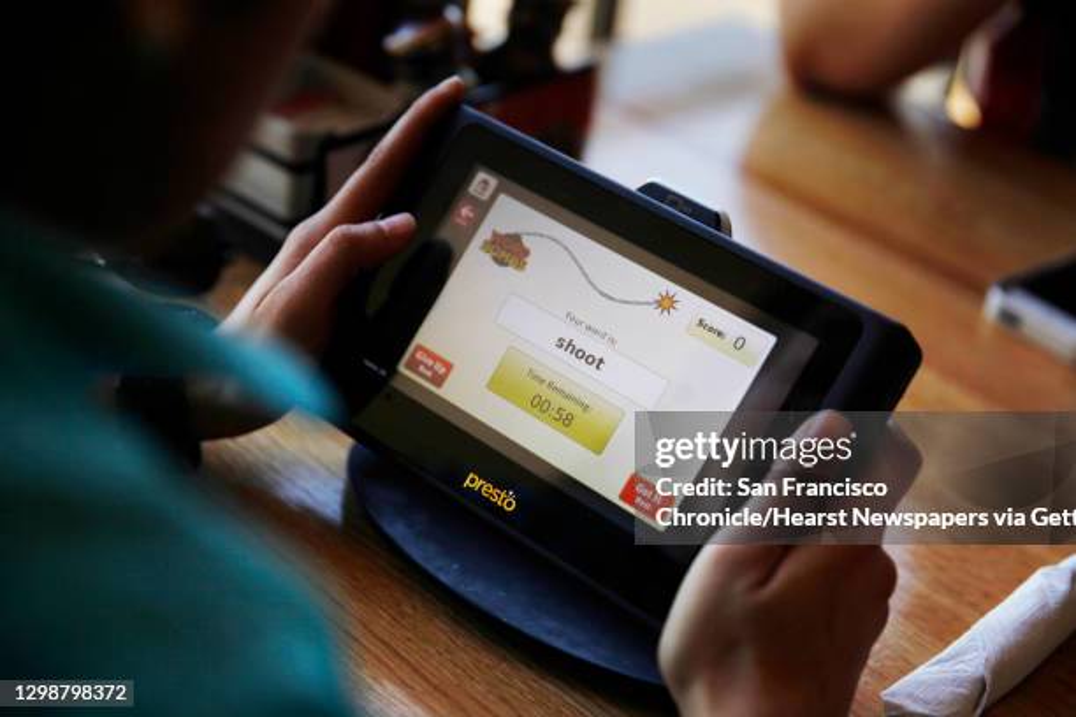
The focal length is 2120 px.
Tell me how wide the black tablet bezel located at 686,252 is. Approximately 20.0 centimetres
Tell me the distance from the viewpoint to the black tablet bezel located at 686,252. Approximately 75.2 centimetres
